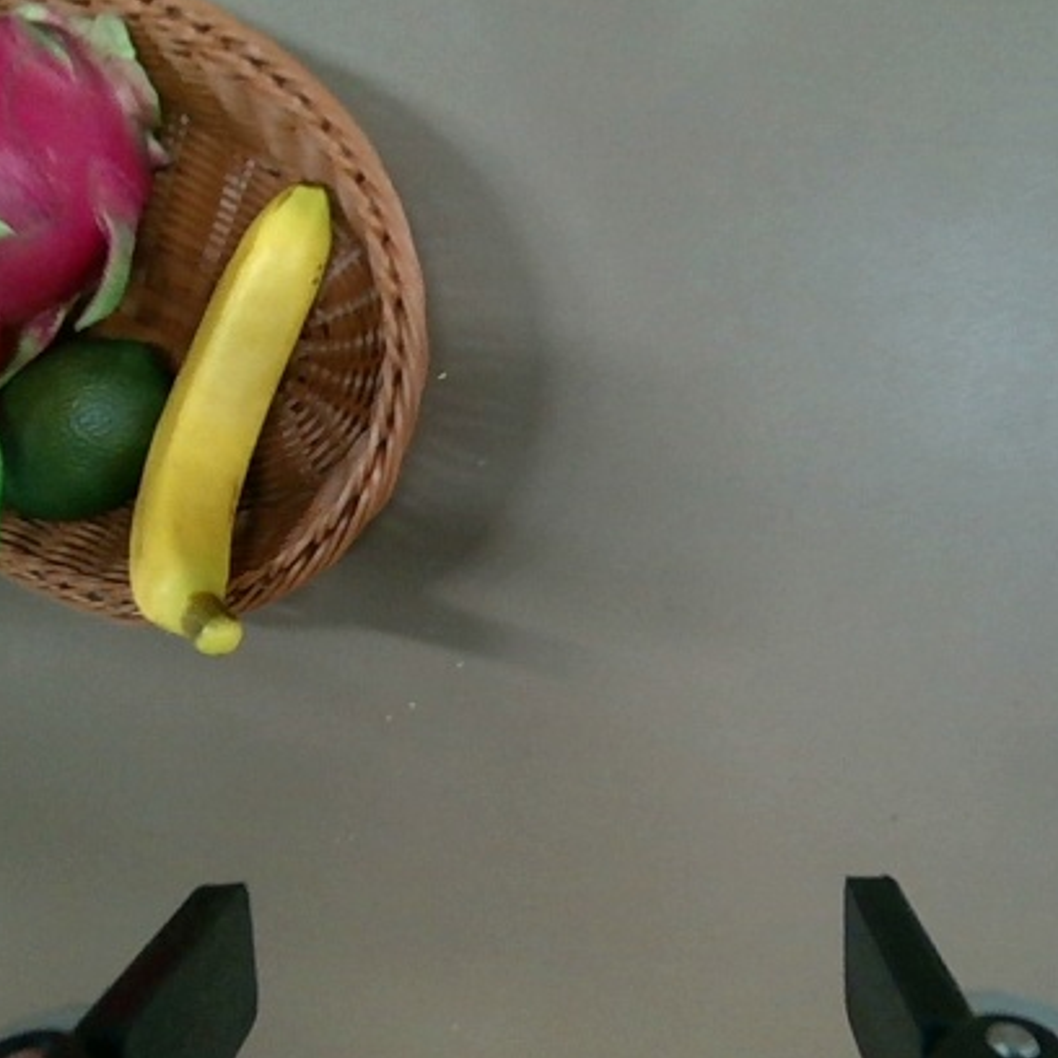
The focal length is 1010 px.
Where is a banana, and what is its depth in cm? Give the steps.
Position in the image: (255, 315)
Edge pixels: (173, 631), (276, 195)
Size in pixels = sqrt((276 - 173)**2 + (631 - 195)**2) = 448 px
True size ~ 18.0 cm
Distance = focal length * true size / size in pixels = 1010 * 18.0 / 448 = 40.6 cm
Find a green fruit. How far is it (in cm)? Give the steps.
Position in the image: (76, 418)
Edge pixels: (81, 338), (81, 517)
Size in pixels = 517 - 338 = 179 px
True size ~ 7.4 cm
Distance = focal length * true size / size in pixels = 1010 * 7.4 / 179 = 41.8 cm
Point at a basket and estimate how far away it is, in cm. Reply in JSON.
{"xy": [250, 128], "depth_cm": 41.5}
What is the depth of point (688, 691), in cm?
46.5
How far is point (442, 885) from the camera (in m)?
0.499
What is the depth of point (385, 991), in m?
0.514
